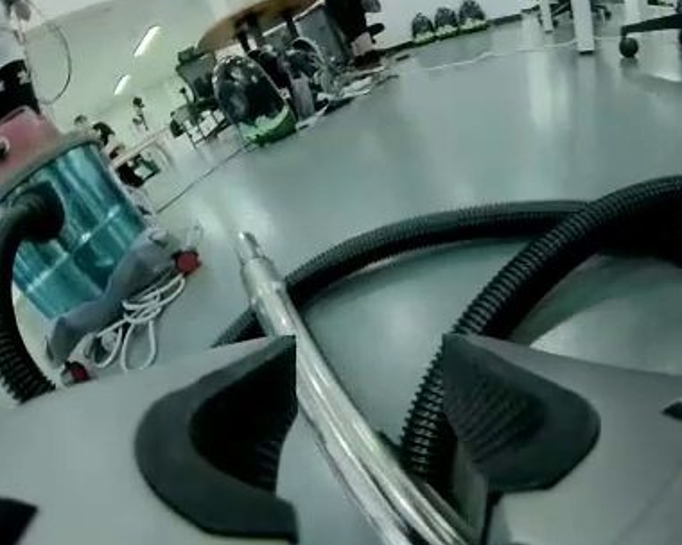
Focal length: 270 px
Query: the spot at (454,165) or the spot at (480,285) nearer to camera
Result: the spot at (480,285)
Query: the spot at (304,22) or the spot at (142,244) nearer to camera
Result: the spot at (142,244)
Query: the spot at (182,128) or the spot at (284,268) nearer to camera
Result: the spot at (284,268)
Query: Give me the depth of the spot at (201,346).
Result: around 14.6 in
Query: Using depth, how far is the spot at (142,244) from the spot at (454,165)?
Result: around 22.9 in
